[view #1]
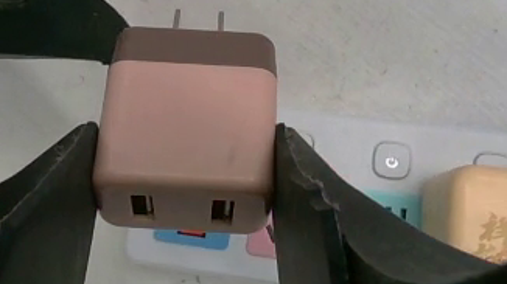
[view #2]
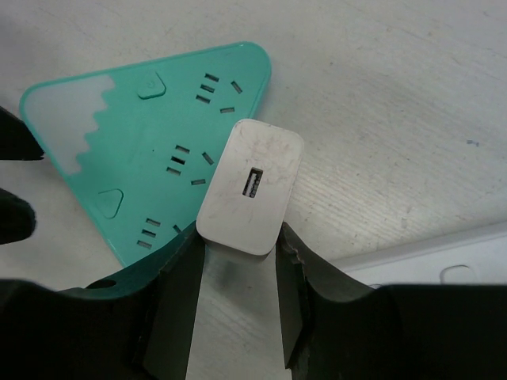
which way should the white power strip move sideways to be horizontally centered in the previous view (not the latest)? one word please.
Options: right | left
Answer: left
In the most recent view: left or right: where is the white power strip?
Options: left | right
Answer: right
